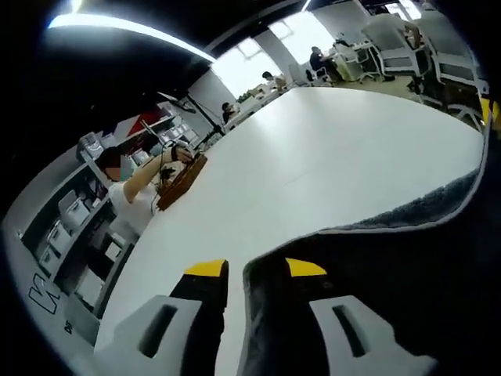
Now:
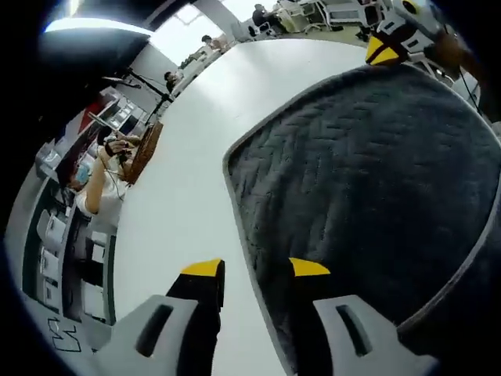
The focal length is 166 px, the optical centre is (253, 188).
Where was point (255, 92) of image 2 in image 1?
[311, 158]
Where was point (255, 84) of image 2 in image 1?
[312, 147]
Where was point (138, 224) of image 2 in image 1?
[151, 259]
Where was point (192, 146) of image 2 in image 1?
[224, 206]
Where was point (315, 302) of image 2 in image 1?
on the gripper
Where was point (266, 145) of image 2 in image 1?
hidden
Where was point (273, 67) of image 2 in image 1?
[336, 126]
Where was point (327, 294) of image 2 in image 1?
on the gripper
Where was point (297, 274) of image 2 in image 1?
on the gripper
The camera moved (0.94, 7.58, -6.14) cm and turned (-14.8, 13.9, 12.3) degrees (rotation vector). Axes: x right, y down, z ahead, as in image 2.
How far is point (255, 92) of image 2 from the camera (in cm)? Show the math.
In image 1: (311, 158)
Lens distortion: too large to triangulate
Estimated depth: about 29.7 cm
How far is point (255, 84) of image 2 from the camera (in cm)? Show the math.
In image 1: (312, 147)
Lens distortion: too large to triangulate
Estimated depth: about 31.5 cm
